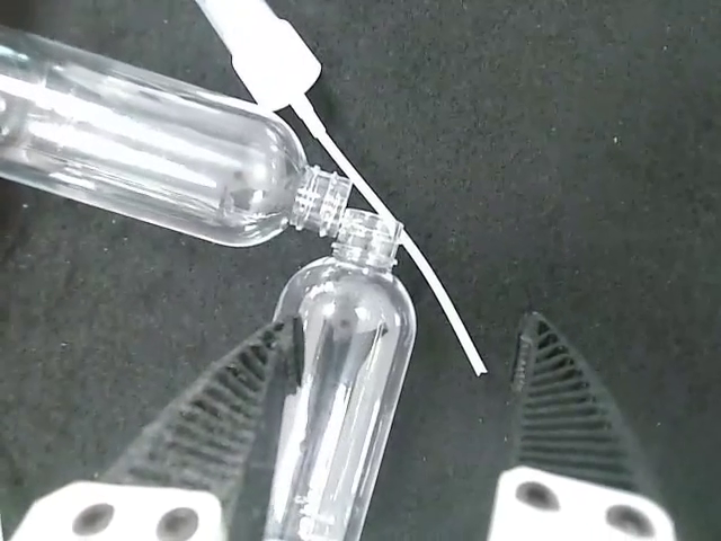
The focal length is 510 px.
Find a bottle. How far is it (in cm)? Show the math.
Location: (101, 132)
Opposite edges: (141, 219), (183, 83)
Apparent size = √((183 - 141)² + (219 - 83)²) = 142 px
True size ≈ 4.1 cm
Depth = focal length × true size / apparent size = 510 × 4.1 / 142 = 14.7 cm
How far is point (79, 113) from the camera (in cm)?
13.9
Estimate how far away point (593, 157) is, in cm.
18.4
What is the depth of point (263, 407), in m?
0.102
